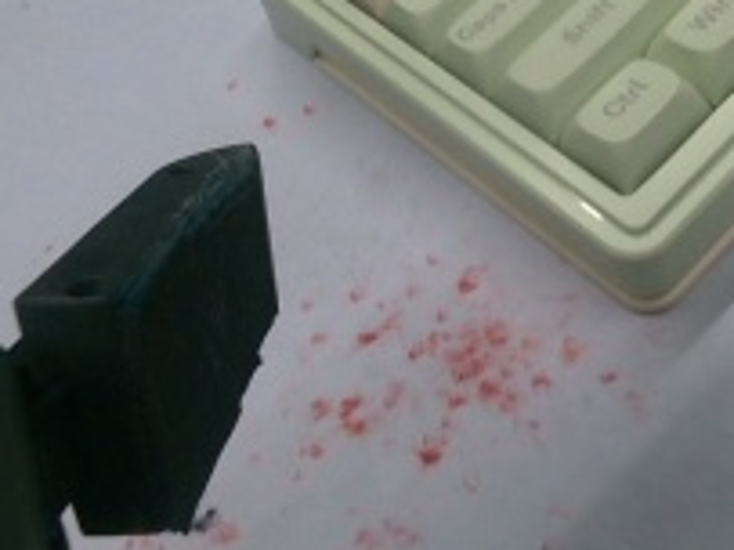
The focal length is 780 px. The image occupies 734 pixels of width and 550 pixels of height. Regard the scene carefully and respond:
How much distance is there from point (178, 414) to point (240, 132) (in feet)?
0.488

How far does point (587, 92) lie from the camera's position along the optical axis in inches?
5.50

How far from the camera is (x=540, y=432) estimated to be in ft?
0.467

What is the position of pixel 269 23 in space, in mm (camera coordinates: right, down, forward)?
(-27, -73, 233)

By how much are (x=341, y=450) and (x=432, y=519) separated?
25 millimetres

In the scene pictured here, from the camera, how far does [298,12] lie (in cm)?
19.3

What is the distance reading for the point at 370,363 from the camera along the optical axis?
0.548ft

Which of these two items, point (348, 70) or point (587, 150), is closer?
point (587, 150)

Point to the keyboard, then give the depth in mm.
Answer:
(641, 12), 138 mm

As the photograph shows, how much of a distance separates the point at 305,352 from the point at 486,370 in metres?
0.043

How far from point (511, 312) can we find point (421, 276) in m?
0.024

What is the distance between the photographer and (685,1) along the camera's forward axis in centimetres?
14.0

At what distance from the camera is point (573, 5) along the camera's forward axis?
147mm

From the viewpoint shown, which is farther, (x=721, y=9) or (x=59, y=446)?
(x=721, y=9)

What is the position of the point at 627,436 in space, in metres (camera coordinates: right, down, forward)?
(0.046, 0.029, 0.134)

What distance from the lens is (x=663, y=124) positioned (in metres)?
0.129

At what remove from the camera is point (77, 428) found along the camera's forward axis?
3.13 inches

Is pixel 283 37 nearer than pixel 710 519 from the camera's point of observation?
No
